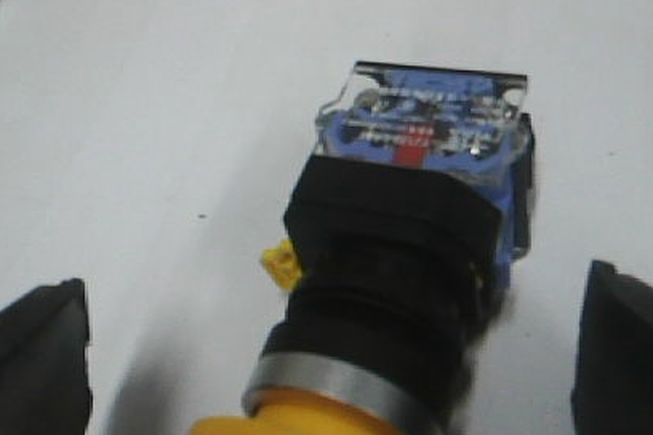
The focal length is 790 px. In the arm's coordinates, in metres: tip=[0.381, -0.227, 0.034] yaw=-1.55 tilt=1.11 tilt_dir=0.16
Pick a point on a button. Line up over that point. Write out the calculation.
Button: pixel (376, 330)
Spot straight below the gripper: (326, 377)
Error right in the image ~ 0.010 m
Error up in the image ~ 0.001 m
Image right, in the arm's axes = (cos(yaw), sin(yaw)) = (cos(-1.55), sin(-1.55)) = (0.021, -1.000)
Image up, in the arm's axes = (-sin(yaw), cos(yaw)) = (1.000, 0.021)
Move = error right * image right + error up * image up = 0.010 * (0.021, -1.000) + 0.001 * (1.000, 0.021) = (0.001, -0.010) m
Target = tip + move = (0.381, -0.227) + (0.001, -0.010) = (0.382, -0.237) m
Length of the move = sqrt(0.001**2 + (-0.010)**2) = 0.010 m
Lined up to begin with (within 0.02 m)? 0.010 < 0.02, so yes
